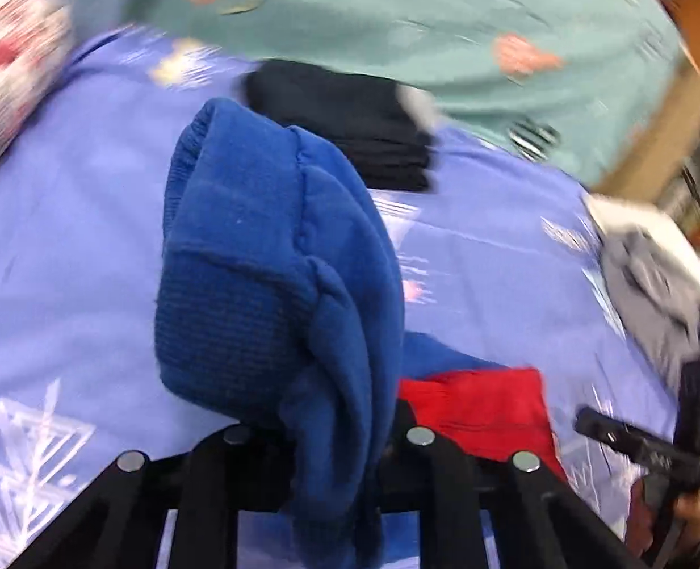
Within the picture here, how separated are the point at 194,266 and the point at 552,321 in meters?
0.494

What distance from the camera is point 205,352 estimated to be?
0.226 feet

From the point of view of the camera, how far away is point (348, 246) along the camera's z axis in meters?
0.079

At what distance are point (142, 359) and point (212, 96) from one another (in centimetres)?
38.5

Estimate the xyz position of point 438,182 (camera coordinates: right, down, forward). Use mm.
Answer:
(136, -154, 506)

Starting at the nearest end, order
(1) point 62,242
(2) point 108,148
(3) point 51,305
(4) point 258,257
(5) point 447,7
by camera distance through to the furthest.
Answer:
(4) point 258,257
(3) point 51,305
(1) point 62,242
(2) point 108,148
(5) point 447,7

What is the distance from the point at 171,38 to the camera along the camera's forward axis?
402mm

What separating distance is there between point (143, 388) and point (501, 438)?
0.952 ft

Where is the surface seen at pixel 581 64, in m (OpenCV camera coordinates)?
(0.530, -0.486, 0.539)

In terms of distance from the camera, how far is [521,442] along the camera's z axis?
0.876 ft

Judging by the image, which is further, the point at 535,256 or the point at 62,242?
the point at 535,256

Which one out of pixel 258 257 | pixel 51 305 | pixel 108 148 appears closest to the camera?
pixel 258 257

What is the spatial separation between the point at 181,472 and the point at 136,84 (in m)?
0.529

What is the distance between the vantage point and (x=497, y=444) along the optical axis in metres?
0.257

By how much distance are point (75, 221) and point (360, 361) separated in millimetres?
332

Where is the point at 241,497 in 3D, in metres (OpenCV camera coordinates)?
(-0.024, 0.048, 0.066)

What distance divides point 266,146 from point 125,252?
0.259 metres

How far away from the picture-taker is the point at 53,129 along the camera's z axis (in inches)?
11.91

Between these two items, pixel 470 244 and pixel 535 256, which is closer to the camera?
pixel 470 244

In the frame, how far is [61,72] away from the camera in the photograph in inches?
12.49

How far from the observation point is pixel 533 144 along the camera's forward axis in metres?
0.731

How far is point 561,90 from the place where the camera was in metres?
0.602

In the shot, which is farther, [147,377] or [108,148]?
[108,148]
